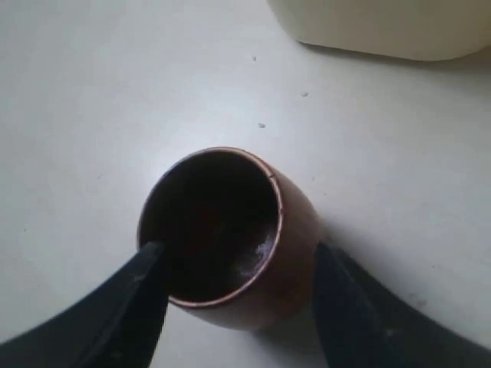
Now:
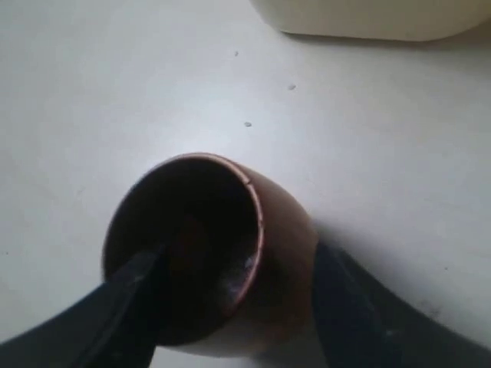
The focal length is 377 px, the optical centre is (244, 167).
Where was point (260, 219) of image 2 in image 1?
[280, 207]
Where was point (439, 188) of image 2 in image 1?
[432, 196]
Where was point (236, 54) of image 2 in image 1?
[254, 58]
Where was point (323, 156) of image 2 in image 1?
[330, 159]
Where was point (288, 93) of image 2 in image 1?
[300, 99]
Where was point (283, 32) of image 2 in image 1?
[299, 42]
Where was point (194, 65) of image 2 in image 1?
[213, 65]
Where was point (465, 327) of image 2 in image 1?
[446, 318]
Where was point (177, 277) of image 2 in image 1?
[194, 258]
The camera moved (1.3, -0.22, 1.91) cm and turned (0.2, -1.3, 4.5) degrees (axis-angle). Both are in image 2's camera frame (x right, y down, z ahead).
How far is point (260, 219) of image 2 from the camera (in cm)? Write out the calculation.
Match in image 1: (280, 207)
Lens distortion: small
Corrected for the turn = (280, 207) rotated by (-0.2, 1.3, -4.5) degrees = (292, 205)
Disparity in x = 292 - 260 = 32 px
Pixels from centre = 292 - 244 = 48 px
Depth = (focal length * move right - pixels from centre * move ahead) / disparity = (377 * 1.3 - 48 * 1.91) / 32 = (490.1 - 91.68) / 32 = 398.42 / 32 = 12.5 cm
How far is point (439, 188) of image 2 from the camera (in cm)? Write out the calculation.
Match in image 1: (432, 196)
Lens distortion: small
Corrected for the turn = (432, 196) rotated by (-0.2, 1.3, -4.5) degrees = (445, 182)
Disparity in x = 445 - 439 = 6 px, too small to triangulate
Depth by eye ~ 17.3 cm
